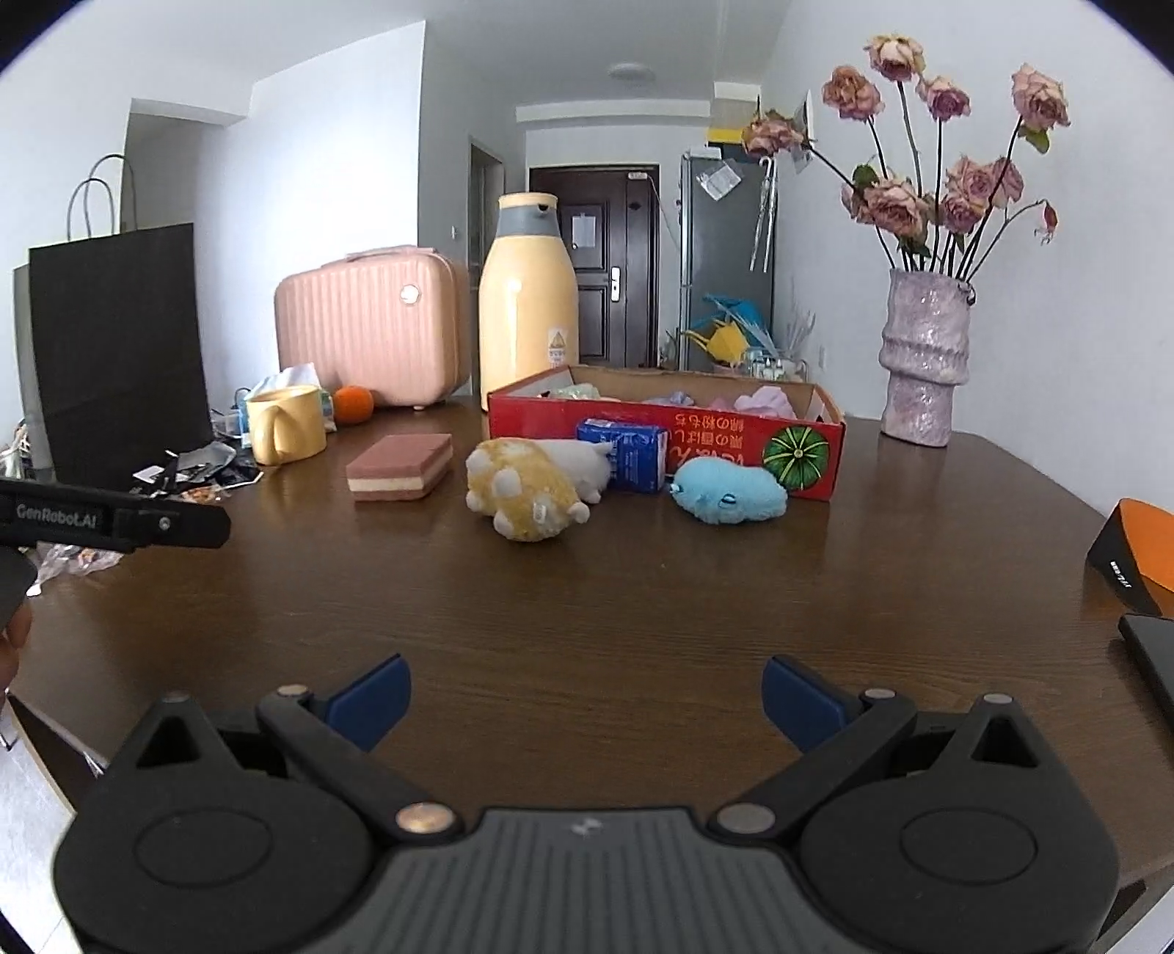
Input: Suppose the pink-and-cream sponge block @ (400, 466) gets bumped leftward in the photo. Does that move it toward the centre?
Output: no
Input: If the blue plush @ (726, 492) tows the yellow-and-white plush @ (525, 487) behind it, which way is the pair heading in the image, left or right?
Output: right
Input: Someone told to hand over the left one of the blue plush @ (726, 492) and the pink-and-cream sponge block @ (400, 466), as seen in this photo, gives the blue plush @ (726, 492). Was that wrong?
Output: yes
